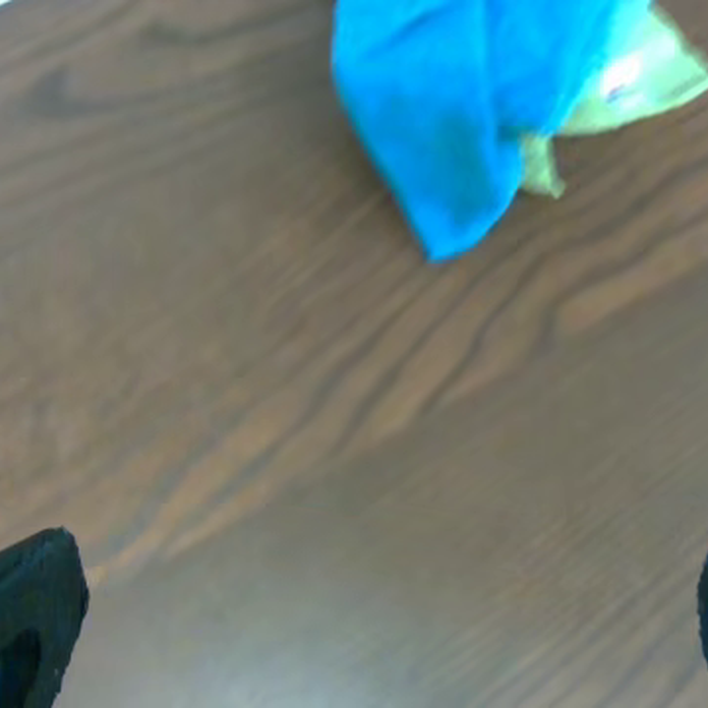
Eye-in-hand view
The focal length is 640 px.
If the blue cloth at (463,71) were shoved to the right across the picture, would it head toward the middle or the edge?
the edge
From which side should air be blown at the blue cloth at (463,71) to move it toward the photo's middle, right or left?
right
